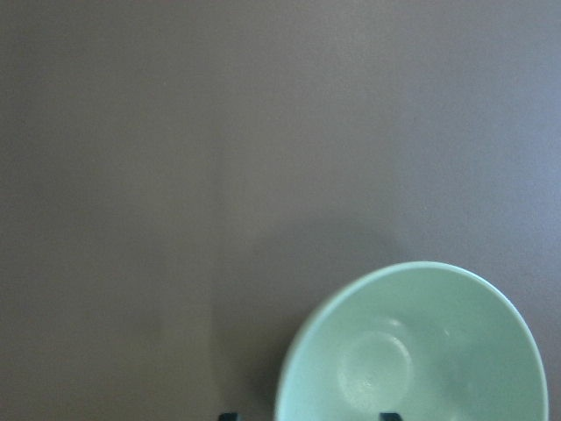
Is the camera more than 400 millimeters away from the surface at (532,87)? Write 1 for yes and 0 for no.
0
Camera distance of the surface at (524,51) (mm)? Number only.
287
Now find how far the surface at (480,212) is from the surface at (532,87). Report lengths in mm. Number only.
102
